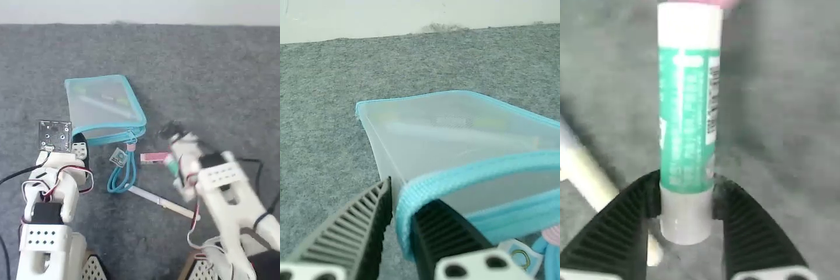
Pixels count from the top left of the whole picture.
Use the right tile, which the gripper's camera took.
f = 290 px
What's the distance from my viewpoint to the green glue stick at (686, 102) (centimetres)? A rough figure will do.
Somewhere near 10 cm.
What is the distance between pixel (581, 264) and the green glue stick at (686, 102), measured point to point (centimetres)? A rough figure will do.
Straight line: 6 cm.
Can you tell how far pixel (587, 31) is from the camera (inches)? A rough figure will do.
5 in.
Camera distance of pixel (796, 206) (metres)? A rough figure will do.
It's 0.15 m away.
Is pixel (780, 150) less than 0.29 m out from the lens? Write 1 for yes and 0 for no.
1
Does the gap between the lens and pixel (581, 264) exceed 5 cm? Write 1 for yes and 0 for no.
1
